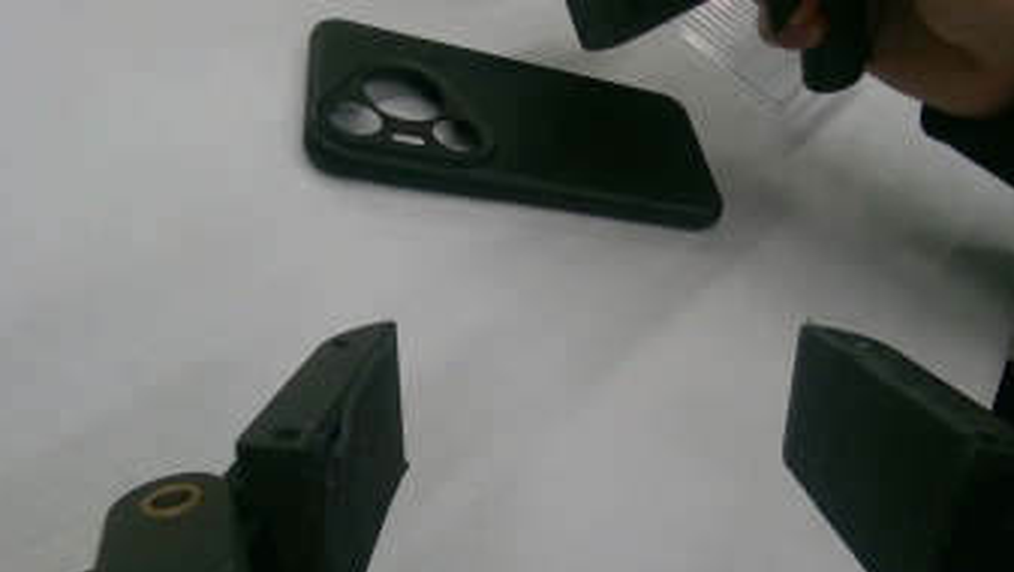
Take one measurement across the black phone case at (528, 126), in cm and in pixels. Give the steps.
Real span ~ 16.1 cm
Endpoints: (308, 93), (698, 152)
Span in the image = sqrt((698 - 308)**2 + (152 - 93)**2) = 394 px
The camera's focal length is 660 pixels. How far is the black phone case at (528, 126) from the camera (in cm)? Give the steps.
Distance = focal length * real span / span in the image = 660 * 16.1 / 394 = 27.0 cm
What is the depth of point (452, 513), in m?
0.17
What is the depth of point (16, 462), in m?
0.14
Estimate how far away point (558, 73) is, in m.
0.28
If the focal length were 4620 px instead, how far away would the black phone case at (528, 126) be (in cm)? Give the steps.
Distance = focal length * real span / span in the image = 4620 * 16.1 / 394 = 188.8 cm
